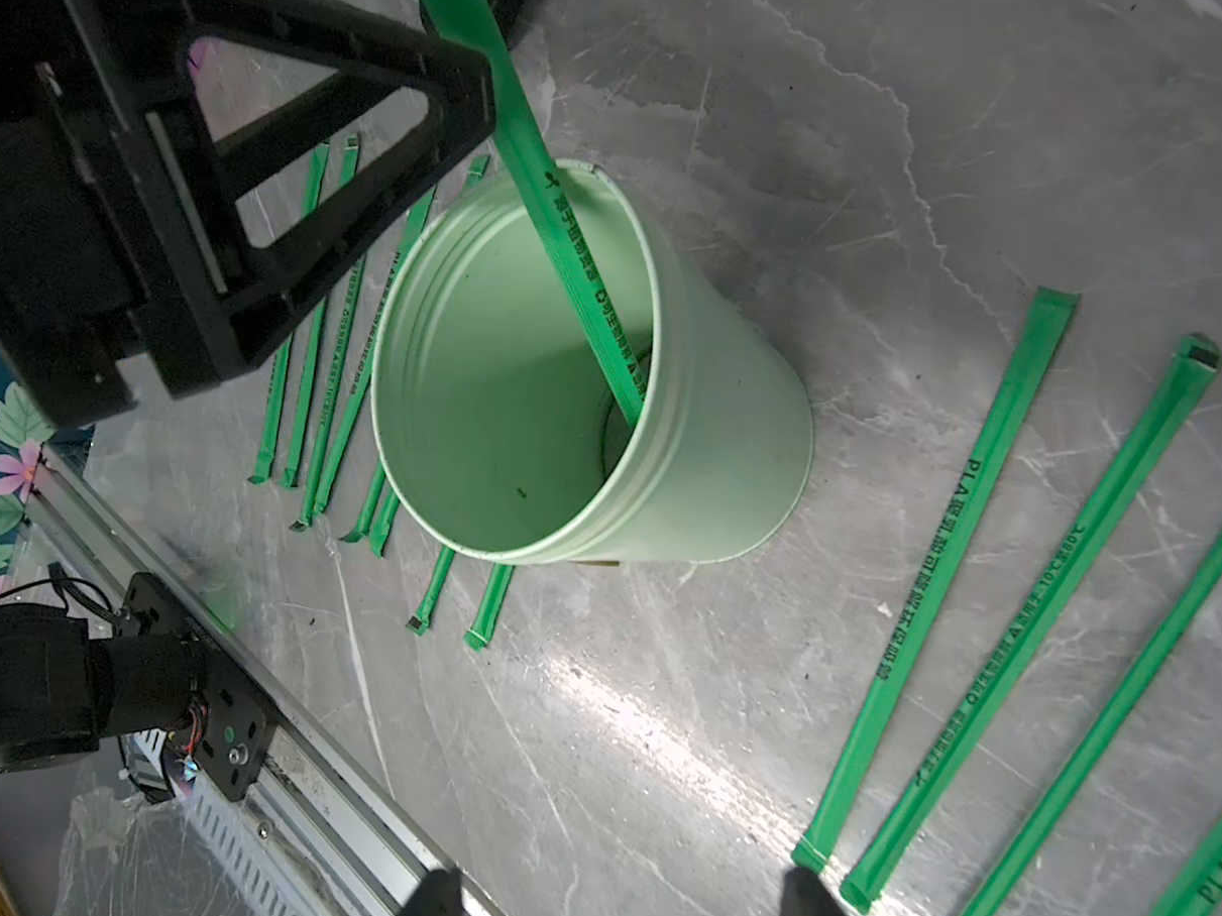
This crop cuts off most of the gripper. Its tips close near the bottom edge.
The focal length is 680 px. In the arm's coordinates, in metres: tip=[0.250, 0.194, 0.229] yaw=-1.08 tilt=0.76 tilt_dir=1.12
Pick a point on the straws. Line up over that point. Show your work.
Straws: at (573, 235)
Going straight down, the gripper lands at: (855, 713)
Offset right in the image ~ -0.047 m
Offset up in the image ~ 0.137 m
Image right, in the arm's axes = (cos(yaw), sin(yaw)) = (cos(-1.08), sin(-1.08)) = (0.471, -0.882)
Image up, in the arm's axes = (-sin(yaw), cos(yaw)) = (0.882, 0.471)
Move = offset right * image right + offset up * image up = -0.047 * (0.471, -0.882) + 0.137 * (0.882, 0.471) = (0.099, 0.106) m
New position = tip + move = (0.250, 0.194) + (0.099, 0.106) = (0.349, 0.300) m
Length of the move = sqrt(0.099**2 + 0.106**2) = 0.145 m
Lined up before the move (within 0.02 m)? 0.145 >= 0.02, so no
